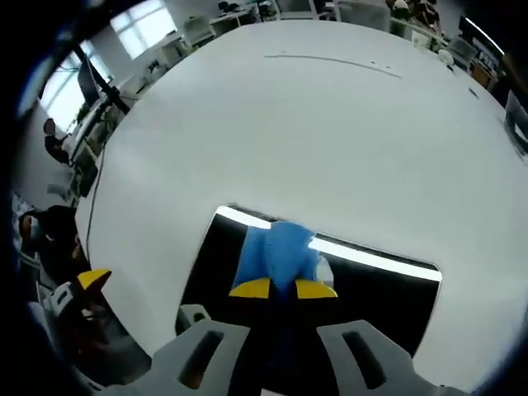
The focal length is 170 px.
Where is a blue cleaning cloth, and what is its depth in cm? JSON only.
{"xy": [275, 253], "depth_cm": 10.9}
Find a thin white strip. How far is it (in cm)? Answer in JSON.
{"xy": [322, 245], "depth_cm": 13.3}
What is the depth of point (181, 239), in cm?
16.4
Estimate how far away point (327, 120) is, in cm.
18.9
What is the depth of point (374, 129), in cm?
17.3
